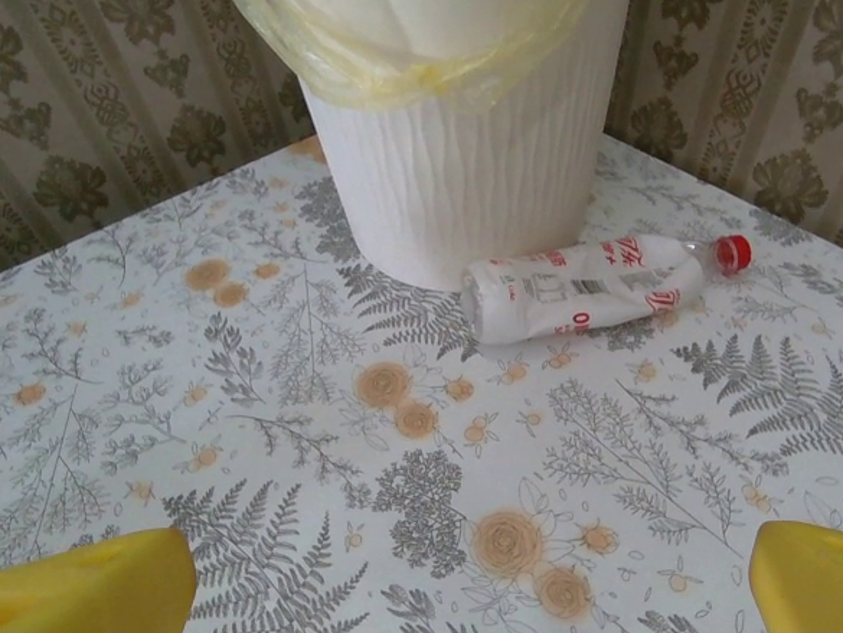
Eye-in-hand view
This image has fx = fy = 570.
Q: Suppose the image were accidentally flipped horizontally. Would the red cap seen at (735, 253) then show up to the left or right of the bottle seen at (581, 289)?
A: left
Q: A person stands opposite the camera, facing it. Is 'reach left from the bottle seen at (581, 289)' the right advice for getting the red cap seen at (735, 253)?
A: yes
